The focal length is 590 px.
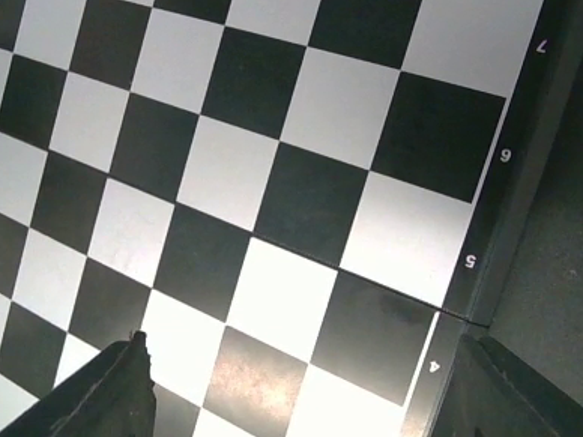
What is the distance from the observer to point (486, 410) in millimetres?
83

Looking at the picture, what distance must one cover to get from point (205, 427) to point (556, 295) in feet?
0.404

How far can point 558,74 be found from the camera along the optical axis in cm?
15.9

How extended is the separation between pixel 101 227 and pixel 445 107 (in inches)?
5.19

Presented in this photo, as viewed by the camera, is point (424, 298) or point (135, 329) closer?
point (424, 298)

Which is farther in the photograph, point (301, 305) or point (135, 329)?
point (135, 329)

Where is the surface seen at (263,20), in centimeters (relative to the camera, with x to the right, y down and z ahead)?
(-0.9, -6.6, 19.0)

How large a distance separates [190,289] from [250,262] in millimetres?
26

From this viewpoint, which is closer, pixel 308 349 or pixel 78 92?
pixel 308 349

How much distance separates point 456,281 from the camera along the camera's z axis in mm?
173

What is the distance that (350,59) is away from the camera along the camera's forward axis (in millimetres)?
179

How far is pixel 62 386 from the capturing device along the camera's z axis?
2.99 inches

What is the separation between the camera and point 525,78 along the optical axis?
0.530ft

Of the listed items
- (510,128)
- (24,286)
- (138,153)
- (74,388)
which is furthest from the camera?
(24,286)

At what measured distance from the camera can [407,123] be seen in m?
0.174

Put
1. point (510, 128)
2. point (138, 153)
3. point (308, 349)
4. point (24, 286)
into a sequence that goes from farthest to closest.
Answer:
point (24, 286), point (138, 153), point (308, 349), point (510, 128)

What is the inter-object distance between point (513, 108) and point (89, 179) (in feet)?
0.497

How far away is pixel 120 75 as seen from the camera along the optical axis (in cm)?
21.3

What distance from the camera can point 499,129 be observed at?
6.49 inches

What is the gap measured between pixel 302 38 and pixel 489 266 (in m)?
0.090

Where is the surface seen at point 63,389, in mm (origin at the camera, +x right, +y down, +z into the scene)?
(-28, 21, 75)

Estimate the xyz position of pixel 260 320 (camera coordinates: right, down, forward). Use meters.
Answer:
(-0.010, 0.033, 0.198)

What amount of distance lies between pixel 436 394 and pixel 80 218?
0.464ft
